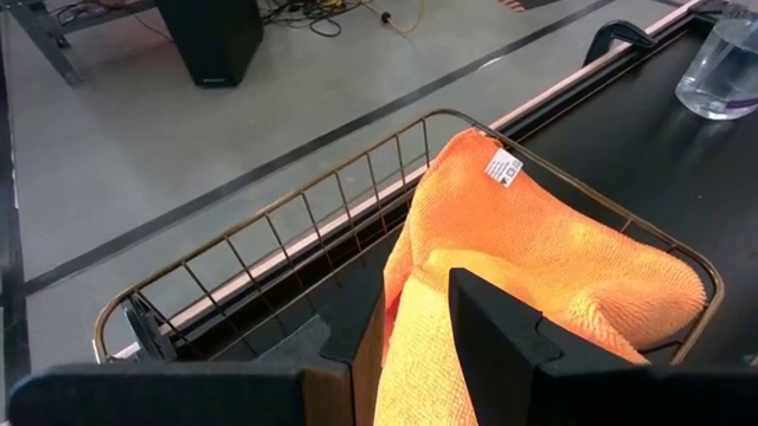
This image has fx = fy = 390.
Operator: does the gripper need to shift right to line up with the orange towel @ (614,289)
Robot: yes
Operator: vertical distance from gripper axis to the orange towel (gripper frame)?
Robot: 25 millimetres down
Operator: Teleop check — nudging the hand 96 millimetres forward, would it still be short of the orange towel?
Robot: no
